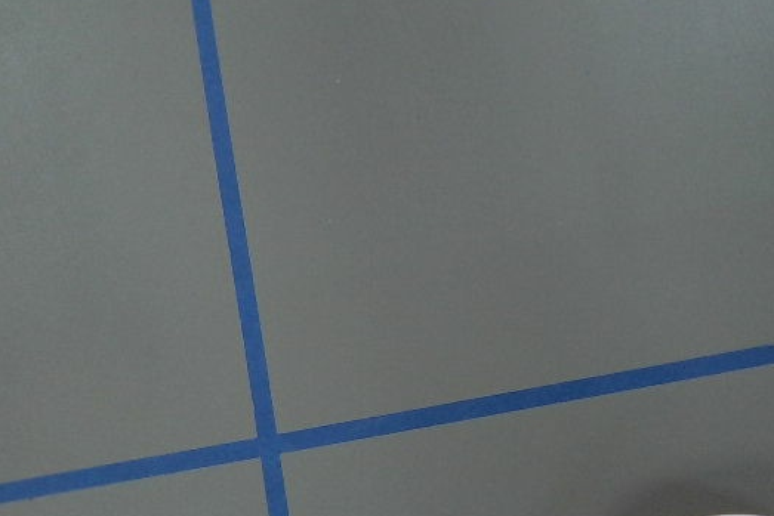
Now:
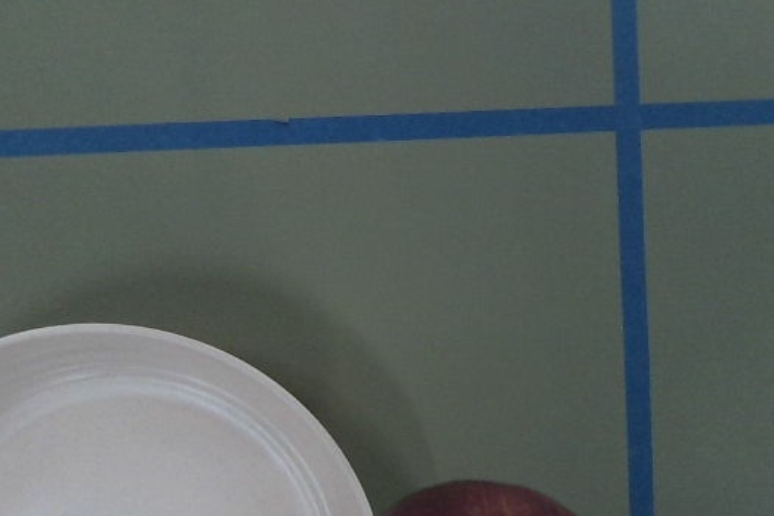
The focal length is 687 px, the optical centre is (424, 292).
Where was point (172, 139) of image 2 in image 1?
[702, 368]
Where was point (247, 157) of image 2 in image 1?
[757, 373]
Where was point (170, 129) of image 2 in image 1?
[700, 361]
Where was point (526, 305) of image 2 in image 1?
out of view
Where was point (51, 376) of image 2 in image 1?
out of view
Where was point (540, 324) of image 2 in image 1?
out of view
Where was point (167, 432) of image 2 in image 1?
out of view
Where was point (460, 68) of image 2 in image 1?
out of view
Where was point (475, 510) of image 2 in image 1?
out of view
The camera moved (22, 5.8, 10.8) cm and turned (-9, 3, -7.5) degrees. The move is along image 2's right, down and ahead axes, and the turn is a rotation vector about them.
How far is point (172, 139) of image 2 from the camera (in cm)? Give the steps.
In image 1: (702, 368)
Lens distortion: small
Corrected for the turn = (702, 368) rotated by (9, -3, 7.5) degrees = (654, 292)
Shift in x = 654 - 172 = 482 px
Pixels from centre = 654 - 424 = 230 px
Depth = (focal length * move right - pixels from centre * move ahead) / shift = (687 * 22 - 230 * 10.8) / 482 = (15114 - 2484) / 482 = 12630 / 482 = 26.2 cm
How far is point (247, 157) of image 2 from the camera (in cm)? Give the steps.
In image 1: (757, 373)
Lens distortion: small
Corrected for the turn = (757, 373) rotated by (9, -3, 7.5) degrees = (705, 303)
Shift in x = 705 - 247 = 458 px
Pixels from centre = 705 - 424 = 281 px
Depth = (focal length * move right - pixels from centre * move ahead) / shift = (687 * 22 - 281 * 10.8) / 458 = (15114 - 3034.8) / 458 = 12079.2 / 458 = 26.4 cm
